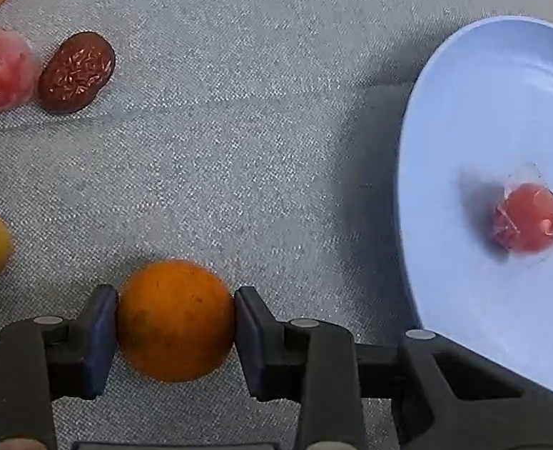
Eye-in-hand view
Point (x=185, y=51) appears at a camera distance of 0.20 meters.
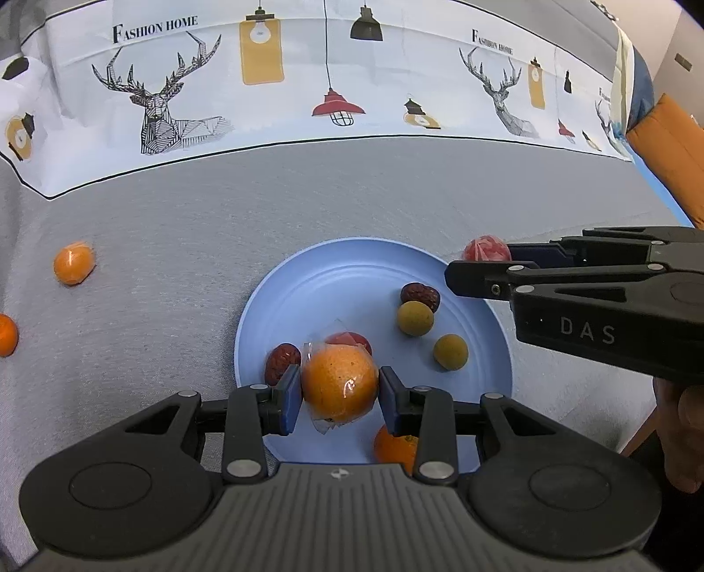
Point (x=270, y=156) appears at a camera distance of 0.35 meters.
